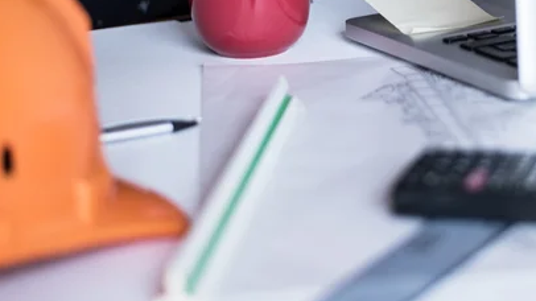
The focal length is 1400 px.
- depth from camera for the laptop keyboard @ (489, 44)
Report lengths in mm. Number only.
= 887
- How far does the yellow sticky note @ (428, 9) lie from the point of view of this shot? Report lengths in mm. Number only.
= 963
